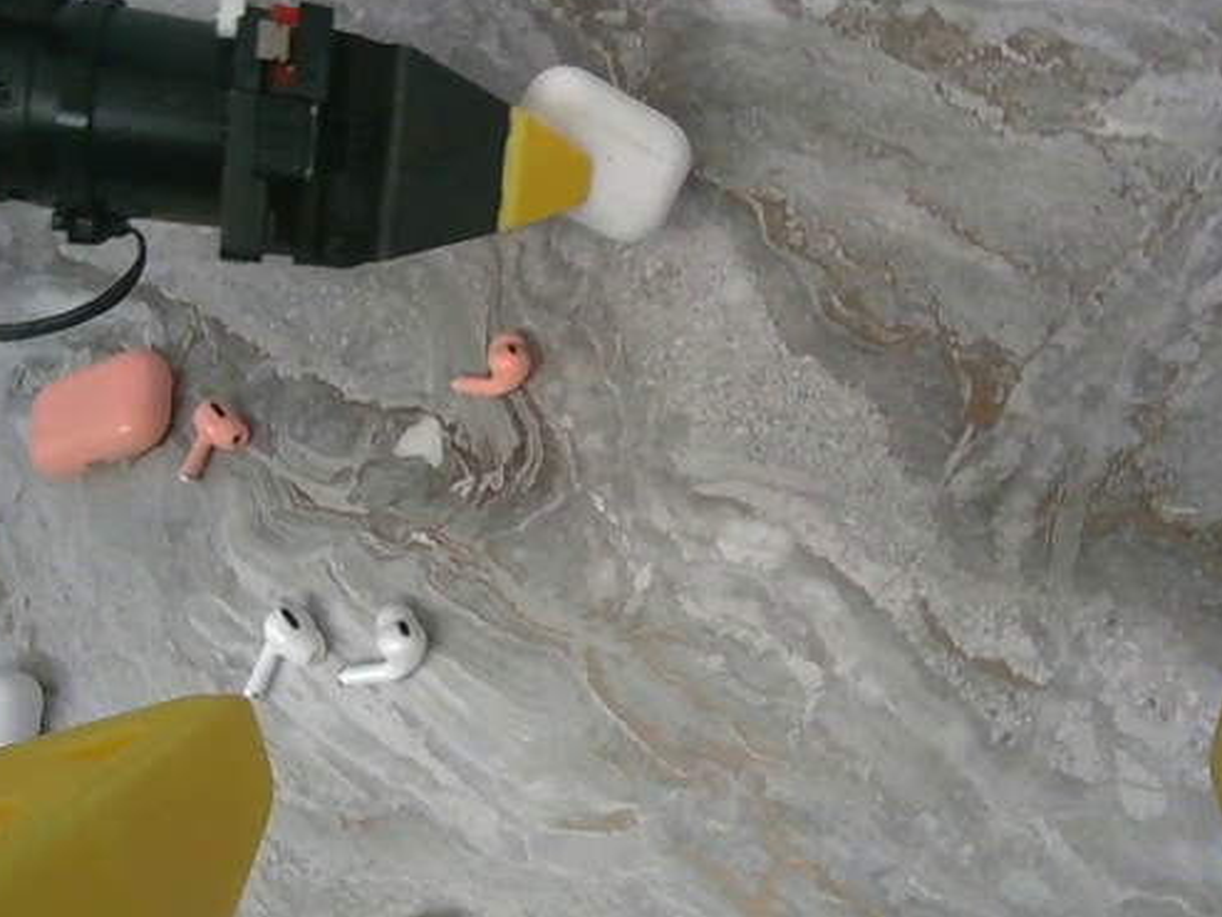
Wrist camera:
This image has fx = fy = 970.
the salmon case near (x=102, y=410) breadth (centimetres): 6.0
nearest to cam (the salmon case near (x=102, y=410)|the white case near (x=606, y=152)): white case
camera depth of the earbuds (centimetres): 31.0
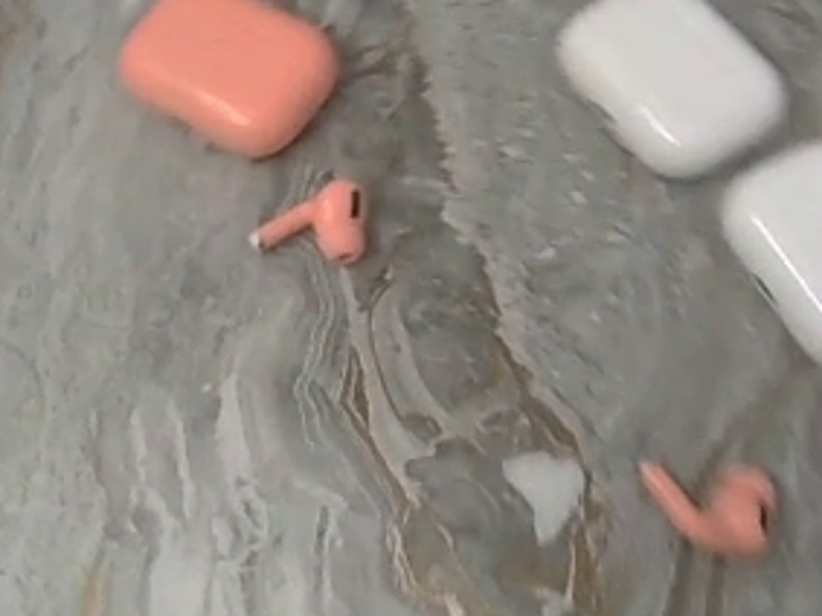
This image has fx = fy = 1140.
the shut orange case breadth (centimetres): 6.0
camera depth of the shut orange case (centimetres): 31.7
